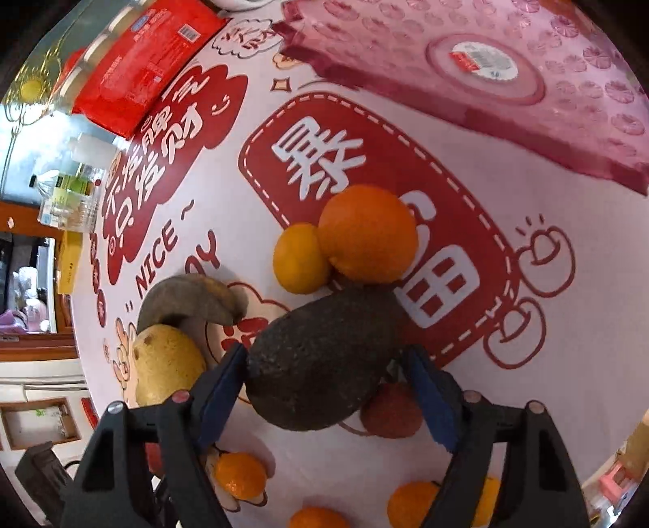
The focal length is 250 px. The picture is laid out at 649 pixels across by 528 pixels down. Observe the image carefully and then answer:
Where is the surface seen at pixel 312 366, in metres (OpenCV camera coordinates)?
(-0.005, 0.033, 0.091)

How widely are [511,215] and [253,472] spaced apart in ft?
0.747

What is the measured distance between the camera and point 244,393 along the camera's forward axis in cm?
15.6

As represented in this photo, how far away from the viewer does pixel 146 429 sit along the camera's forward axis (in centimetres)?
5.5

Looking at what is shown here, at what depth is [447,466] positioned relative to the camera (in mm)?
103

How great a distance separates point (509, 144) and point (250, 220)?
0.178 meters

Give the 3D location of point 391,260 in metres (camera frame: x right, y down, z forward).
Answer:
(0.027, -0.008, 0.097)

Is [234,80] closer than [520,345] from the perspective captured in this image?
No

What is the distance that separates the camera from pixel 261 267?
0.509 ft

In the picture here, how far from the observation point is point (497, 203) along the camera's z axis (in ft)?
0.348

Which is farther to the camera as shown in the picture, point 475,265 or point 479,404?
point 475,265

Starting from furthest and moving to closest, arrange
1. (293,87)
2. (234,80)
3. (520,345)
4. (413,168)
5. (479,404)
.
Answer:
1. (234,80)
2. (293,87)
3. (413,168)
4. (520,345)
5. (479,404)

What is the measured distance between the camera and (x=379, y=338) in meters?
0.095

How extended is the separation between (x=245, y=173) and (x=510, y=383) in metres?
0.221

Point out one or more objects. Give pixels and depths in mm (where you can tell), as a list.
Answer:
- small tangerine [298,258]: 116 mm
- dark avocado [320,361]: 91 mm
- pink patterned tray [486,81]
- lychee [391,410]: 102 mm

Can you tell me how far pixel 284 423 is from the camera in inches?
3.85

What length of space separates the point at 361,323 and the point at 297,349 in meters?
0.027

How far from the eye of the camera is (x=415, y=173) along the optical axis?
124 mm
